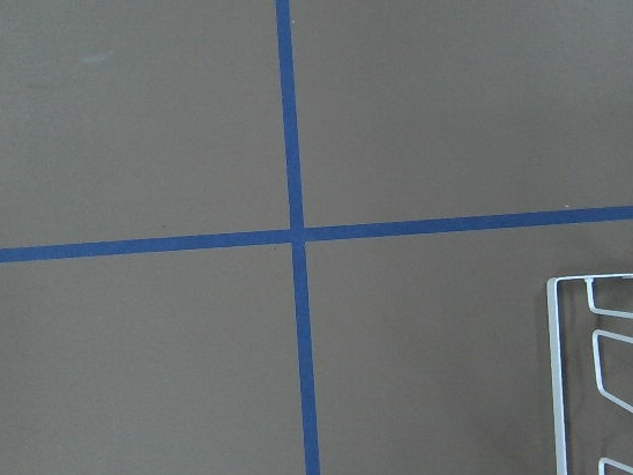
**Question:** For this image, determine the depth of point x=391, y=310. [centimetres]
**Answer:** 39.1

**Question:** Is distance camera to point x=106, y=118 smaller than 76 cm?
**Answer:** yep

**Question:** Estimate how far point x=430, y=140 lies from point x=431, y=400 in the physical scene. [centimetres]
**Answer:** 19.2

**Question:** Could you estimate how far point x=4, y=90 is from the camera? [centimetres]
**Answer:** 42.0

**Question:** Tell me how far into the scene point x=103, y=440 sits, measured from the camera. [centimetres]
**Answer:** 39.6

**Question:** Say the depth of point x=431, y=400. [centimetres]
**Answer:** 38.4

**Question:** How far does the camera sit from point x=430, y=140? [centimetres]
**Answer:** 40.0

**Question:** Is point x=422, y=197 more than 30 cm from where the picture was taken?
**Answer:** yep

